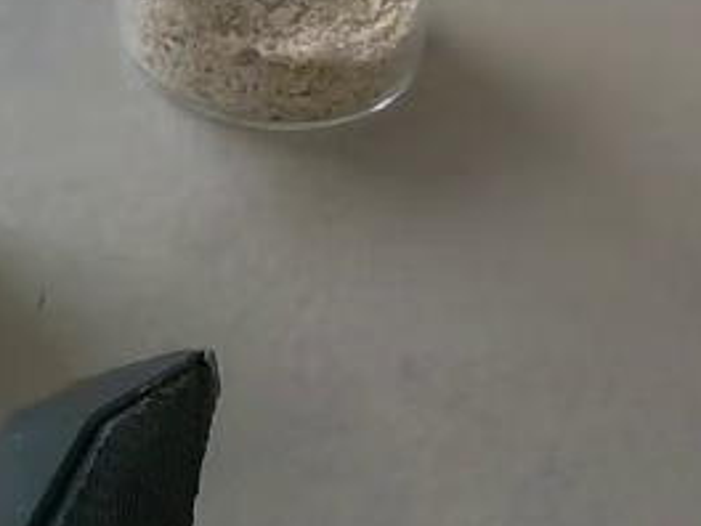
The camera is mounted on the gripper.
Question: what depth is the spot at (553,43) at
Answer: ~24.7 centimetres

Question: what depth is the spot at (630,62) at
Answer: ~24.6 centimetres

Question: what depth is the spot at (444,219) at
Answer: ~20.5 centimetres

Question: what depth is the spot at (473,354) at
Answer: ~18.4 centimetres

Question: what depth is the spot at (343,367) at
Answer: ~17.8 centimetres

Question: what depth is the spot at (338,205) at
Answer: ~20.3 centimetres

